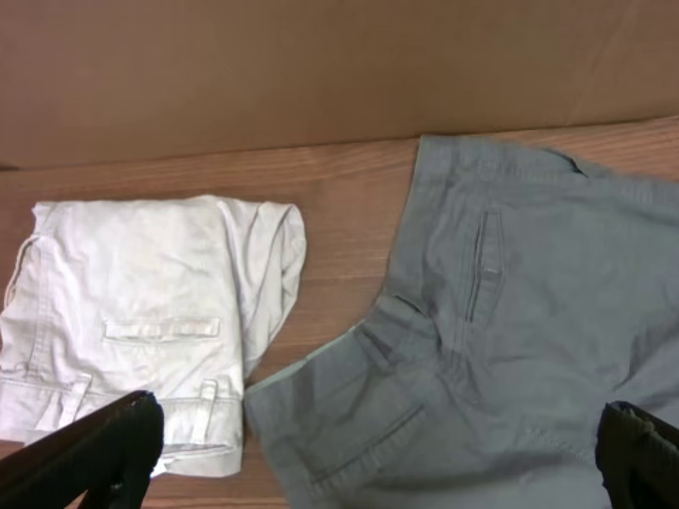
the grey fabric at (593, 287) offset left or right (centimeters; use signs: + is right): +21.7
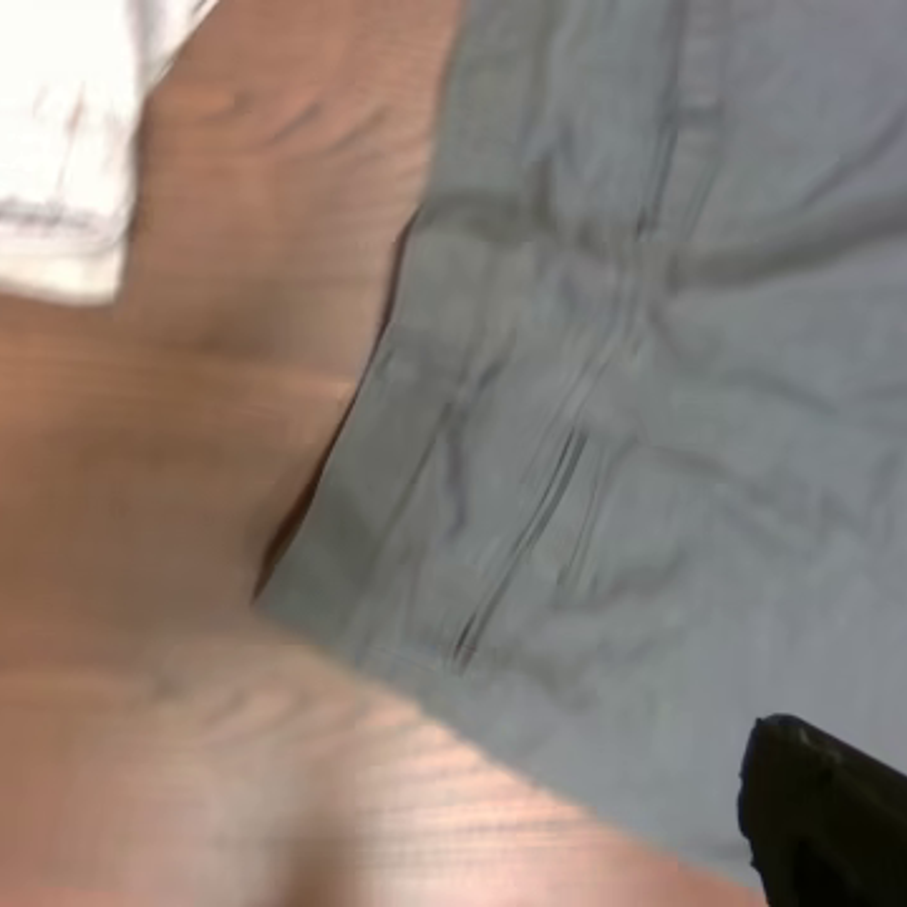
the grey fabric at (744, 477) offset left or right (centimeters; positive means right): +18.5
